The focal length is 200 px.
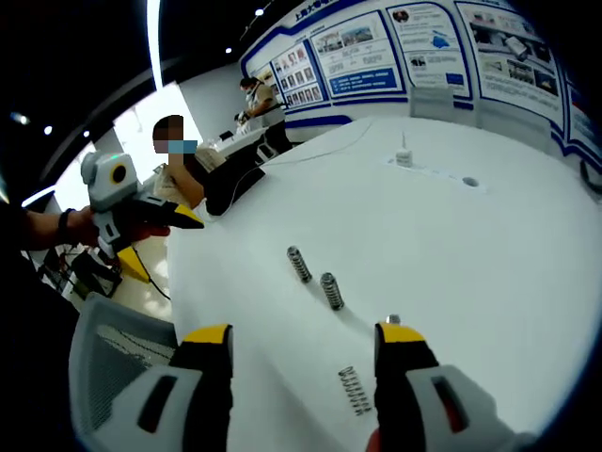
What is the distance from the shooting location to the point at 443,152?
42.0cm

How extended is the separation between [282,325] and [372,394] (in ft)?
0.432

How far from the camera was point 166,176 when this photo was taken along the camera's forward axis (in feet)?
2.118

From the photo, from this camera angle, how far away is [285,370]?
6.81 inches

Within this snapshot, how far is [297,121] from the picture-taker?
327.0 cm

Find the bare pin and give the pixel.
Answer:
[393,319]

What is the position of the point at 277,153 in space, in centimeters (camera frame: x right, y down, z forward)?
(-35.2, -100.6, 235.5)

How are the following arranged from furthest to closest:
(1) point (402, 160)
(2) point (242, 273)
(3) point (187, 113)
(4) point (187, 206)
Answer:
(3) point (187, 113) → (4) point (187, 206) → (1) point (402, 160) → (2) point (242, 273)

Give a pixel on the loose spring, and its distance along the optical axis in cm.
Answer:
[354, 389], 13.5 cm

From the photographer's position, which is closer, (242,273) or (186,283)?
(242,273)

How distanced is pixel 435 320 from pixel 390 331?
123mm

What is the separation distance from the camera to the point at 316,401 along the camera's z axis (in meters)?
0.139

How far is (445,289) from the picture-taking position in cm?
18.0

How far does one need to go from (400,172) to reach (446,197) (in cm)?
13.5

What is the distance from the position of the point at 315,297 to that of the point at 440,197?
0.923 ft

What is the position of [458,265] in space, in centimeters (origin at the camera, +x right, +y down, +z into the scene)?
(19.5, 4.0, 19.4)

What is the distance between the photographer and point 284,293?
0.837 ft

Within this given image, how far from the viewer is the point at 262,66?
2.797 meters

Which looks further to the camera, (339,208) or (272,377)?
(339,208)
